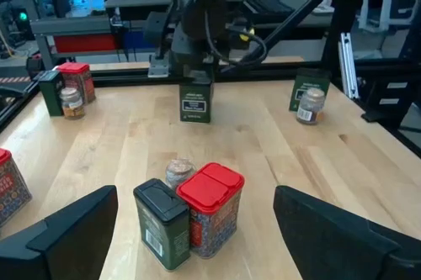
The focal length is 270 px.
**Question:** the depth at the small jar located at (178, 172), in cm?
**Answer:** approx. 33.1 cm

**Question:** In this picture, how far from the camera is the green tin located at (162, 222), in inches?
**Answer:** approx. 9.6 in

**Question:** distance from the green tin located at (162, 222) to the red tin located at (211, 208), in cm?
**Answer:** approx. 4.7 cm

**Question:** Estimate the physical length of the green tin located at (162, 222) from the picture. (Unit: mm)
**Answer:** approx. 97 mm

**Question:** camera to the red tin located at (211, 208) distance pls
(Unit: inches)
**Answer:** approx. 9.9 in

